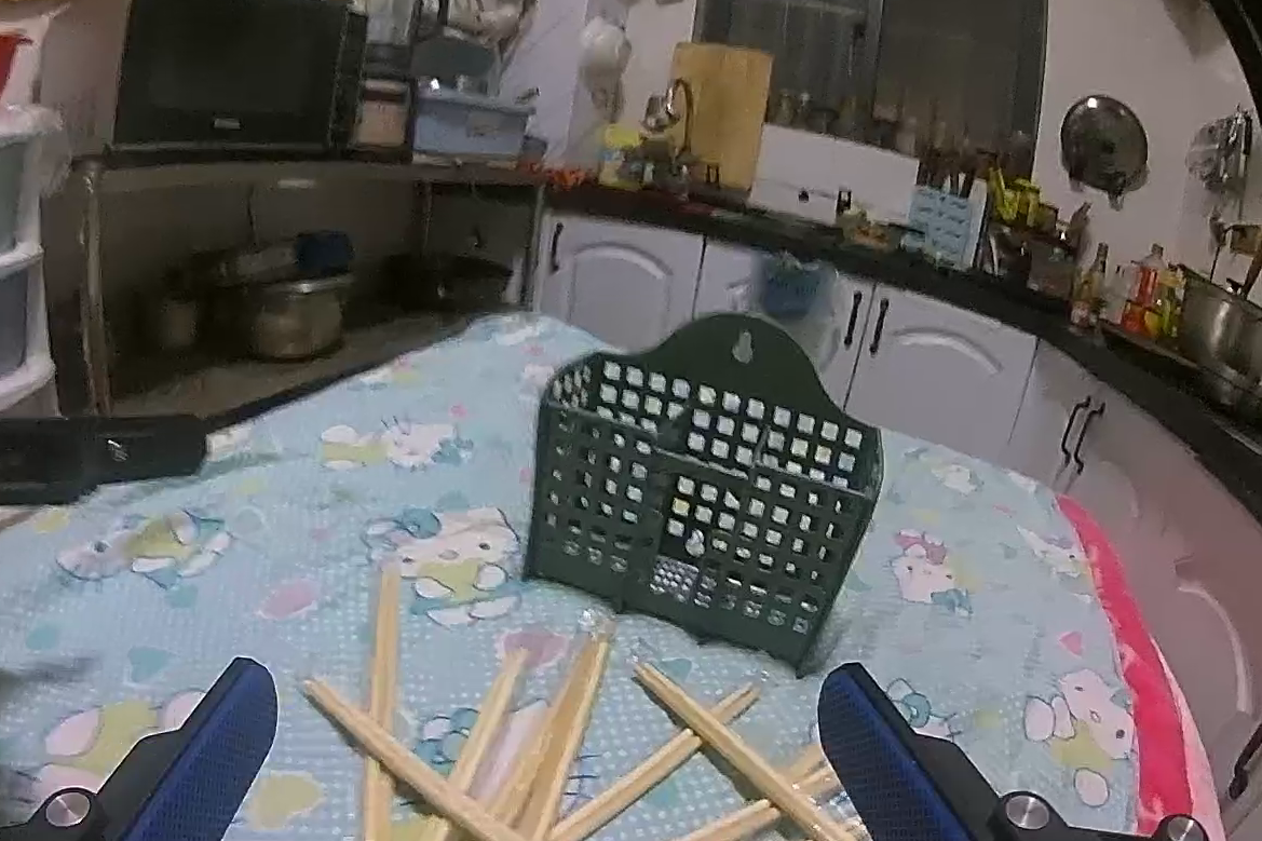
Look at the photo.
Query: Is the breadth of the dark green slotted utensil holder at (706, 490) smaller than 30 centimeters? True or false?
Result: True
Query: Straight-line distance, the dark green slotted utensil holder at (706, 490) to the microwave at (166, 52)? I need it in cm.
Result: 86.5 centimeters
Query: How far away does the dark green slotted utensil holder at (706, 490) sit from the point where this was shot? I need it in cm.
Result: 34.0 centimeters
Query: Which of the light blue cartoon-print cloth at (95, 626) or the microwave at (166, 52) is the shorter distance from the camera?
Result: The light blue cartoon-print cloth
